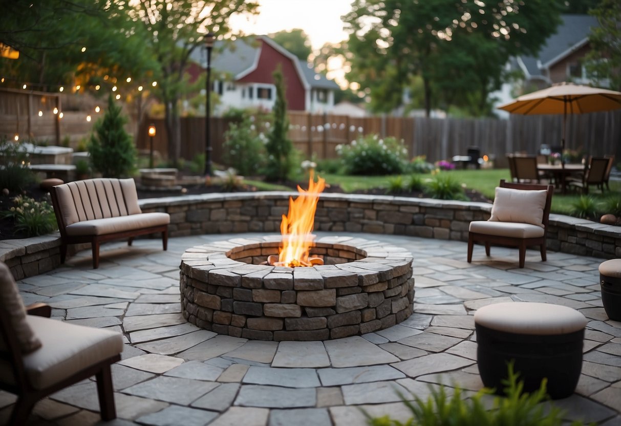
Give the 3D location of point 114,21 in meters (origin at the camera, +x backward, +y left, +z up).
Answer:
(-11.88, 4.05, 3.97)

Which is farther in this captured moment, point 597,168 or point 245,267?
point 597,168

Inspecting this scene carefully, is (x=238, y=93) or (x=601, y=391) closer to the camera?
(x=601, y=391)

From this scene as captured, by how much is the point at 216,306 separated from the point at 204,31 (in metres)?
12.8

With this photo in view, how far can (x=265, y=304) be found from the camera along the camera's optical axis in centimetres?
463

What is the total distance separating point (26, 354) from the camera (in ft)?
9.62

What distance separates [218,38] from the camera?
55.4ft

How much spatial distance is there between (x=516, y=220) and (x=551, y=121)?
42.7 ft

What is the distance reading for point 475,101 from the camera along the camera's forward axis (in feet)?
103

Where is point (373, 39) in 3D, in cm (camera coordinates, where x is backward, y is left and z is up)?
(-2820, -312, 855)

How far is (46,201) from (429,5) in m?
22.0

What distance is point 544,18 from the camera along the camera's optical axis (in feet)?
88.1

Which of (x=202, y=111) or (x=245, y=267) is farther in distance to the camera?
(x=202, y=111)

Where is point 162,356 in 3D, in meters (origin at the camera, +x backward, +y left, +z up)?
(-4.28, 1.10, -1.07)

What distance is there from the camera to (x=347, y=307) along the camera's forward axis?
4.72 metres

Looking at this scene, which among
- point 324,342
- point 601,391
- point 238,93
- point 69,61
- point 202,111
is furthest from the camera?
point 238,93

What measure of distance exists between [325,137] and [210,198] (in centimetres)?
990

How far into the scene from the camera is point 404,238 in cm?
942

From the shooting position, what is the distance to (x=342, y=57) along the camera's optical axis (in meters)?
41.1

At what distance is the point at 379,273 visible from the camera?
15.9 feet

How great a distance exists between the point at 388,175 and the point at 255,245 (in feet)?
30.2

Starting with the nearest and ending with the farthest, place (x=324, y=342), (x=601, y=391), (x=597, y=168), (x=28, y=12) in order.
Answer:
(x=601, y=391) → (x=324, y=342) → (x=28, y=12) → (x=597, y=168)

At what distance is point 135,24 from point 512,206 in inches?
416
